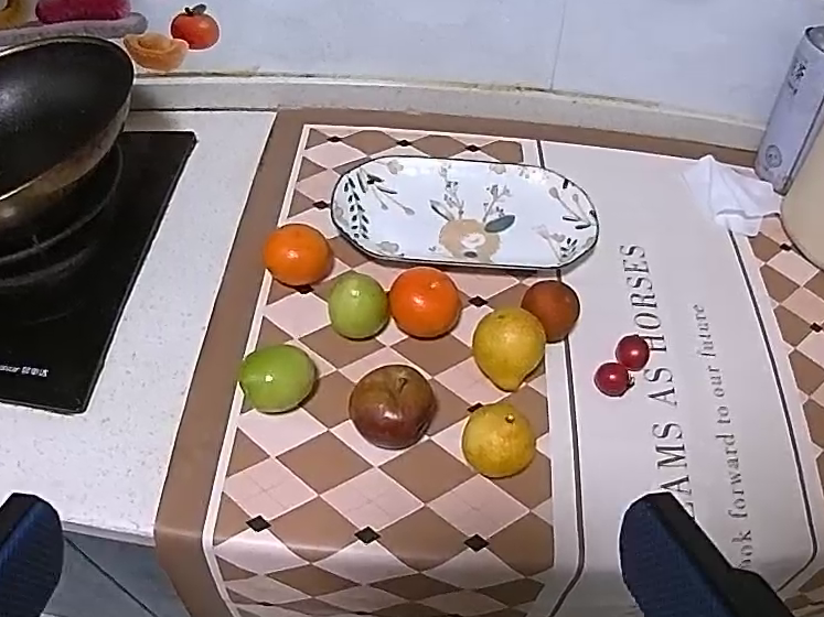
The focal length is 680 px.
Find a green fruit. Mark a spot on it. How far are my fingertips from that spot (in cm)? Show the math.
Where the fingertips would meet: at (338, 474), depth ≈ 13.1 cm
Green fruit: at (277, 378), depth ≈ 53.8 cm
Forward = object depth - fingertip depth = 53.8 - 13.1 = 40.7 cm
Right of the fingertips ≈ -4.9 cm
Down from the fingertips ≈ 2.9 cm
Total distance = √(forward² + right² + down²) = √(40.7² + (-4.9)² + 2.9²) = 41.1 cm
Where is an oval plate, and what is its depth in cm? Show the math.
Pixel: (399, 209)
Edges: (331, 205), (598, 222)
Span in the image = √((598 - 331)² + (222 - 205)²) = 268 px
Real span ≈ 28.1 cm
Distance from the camera = focal length × real span / span in the image = 680 × 28.1 / 268 = 71.3 cm
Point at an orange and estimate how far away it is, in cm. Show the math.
Pixel: (424, 299)
Edges: (389, 302), (461, 302)
Span in the image = 461 - 389 = 72 px
Real span ≈ 6.3 cm
Distance from the camera = focal length × real span / span in the image = 680 × 6.3 / 72 = 59.5 cm
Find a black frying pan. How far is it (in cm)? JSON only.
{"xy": [7, 134], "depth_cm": 72.0}
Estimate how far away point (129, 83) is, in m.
0.634
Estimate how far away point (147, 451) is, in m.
0.541
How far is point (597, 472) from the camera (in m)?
0.515
